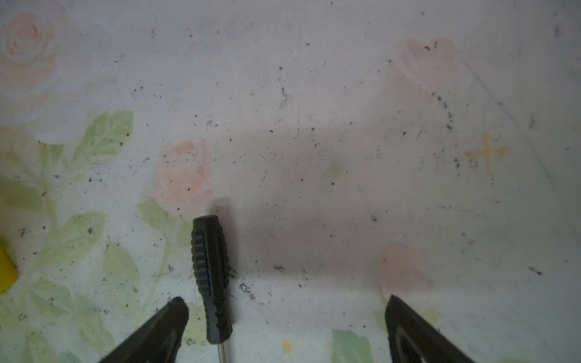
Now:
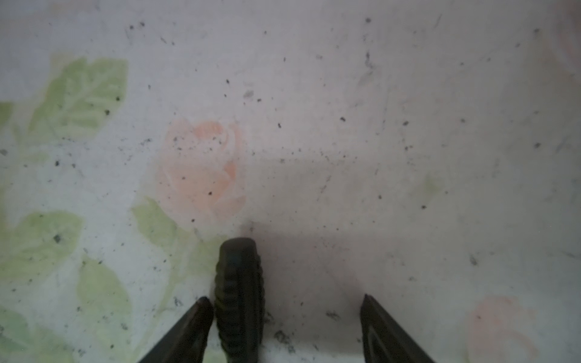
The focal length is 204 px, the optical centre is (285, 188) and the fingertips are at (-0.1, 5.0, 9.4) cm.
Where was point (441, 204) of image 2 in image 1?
[344, 180]
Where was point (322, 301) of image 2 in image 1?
[270, 258]
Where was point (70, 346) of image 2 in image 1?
[98, 308]
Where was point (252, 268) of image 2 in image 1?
[213, 231]
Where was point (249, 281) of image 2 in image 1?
[212, 241]
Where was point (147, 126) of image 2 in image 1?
[146, 149]
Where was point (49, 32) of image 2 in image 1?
[86, 99]
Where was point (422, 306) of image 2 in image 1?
[342, 255]
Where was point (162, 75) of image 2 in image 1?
[154, 117]
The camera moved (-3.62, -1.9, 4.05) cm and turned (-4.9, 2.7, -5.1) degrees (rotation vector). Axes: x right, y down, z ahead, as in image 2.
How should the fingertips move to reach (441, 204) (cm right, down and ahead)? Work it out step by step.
Match in image 1: (344, 180)
Lens distortion: small
Corrected for the turn = (344, 180) rotated by (4.9, -2.7, 5.1) degrees = (335, 167)
Shift in x = 335 - 441 = -106 px
Pixels from centre = 335 - 285 = 50 px
Depth = (focal length * move right - pixels from centre * move ahead) / shift = (204 * (-3.62) - 50 * 4.05) / (-106) = (-738.48 - 202.5) / (-106) = -940.98 / (-106) = 8.9 cm
Right of the camera = (x - centre x) * depth / focal length = (441 - 285) * 8.9 / 204 = 6.8 cm
Down from the camera = (y - centre y) * depth / focal length = (204 - 188) * 8.9 / 204 = 0.7 cm
Offset = (right, down, depth) - fingertips = (6.8, 0.7, 8.9) - (-0.1, 5.0, 9.4) = (6.9, -4.3, -0.5) cm
Between the fingers? no
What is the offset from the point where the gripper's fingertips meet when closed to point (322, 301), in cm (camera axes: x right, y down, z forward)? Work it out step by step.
Match in image 1: (270, 258)
Lens distortion: small
Corrected for the turn = (270, 258) rotated by (4.9, -2.7, 5.1) degrees = (256, 237)
Shift in x = 256 - 322 = -66 px
Pixels from centre = 256 - 285 = -29 px
Depth = (focal length * move right - pixels from centre * move ahead) / shift = (204 * (-3.62) - (-29) * 4.05) / (-66) = (-738.48 - (-117.45)) / (-66) = -621.03 / (-66) = 9.4 cm
Right of the camera: about 1.7 cm
Down from the camera: about 4.9 cm
Offset = (right, down, depth) - fingertips = (1.7, 4.9, 9.4) - (-0.1, 5.0, 9.4) = (1.8, -0.1, 0.0) cm
Between the fingers? yes
